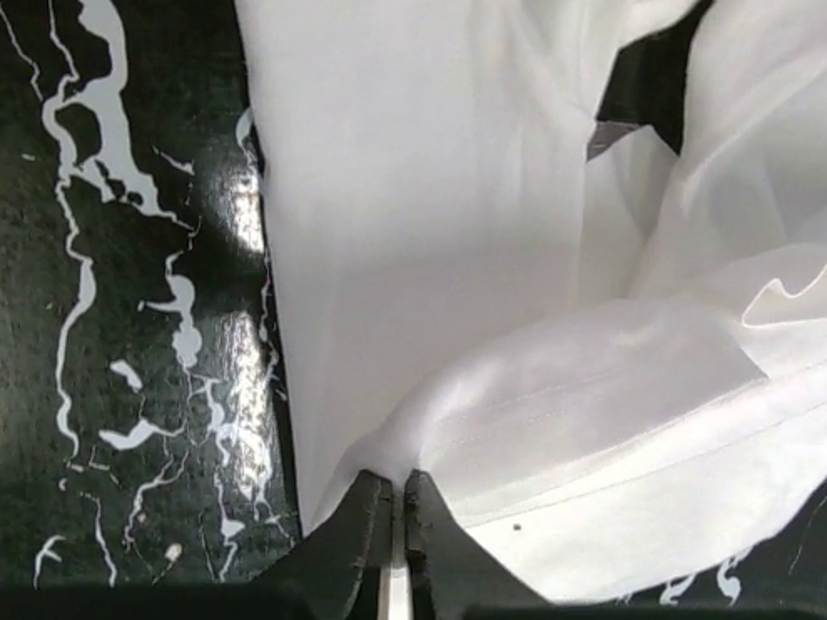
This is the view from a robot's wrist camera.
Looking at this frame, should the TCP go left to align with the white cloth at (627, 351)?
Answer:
no
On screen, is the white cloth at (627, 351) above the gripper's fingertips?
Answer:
yes
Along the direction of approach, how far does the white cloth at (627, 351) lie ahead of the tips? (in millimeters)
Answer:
44
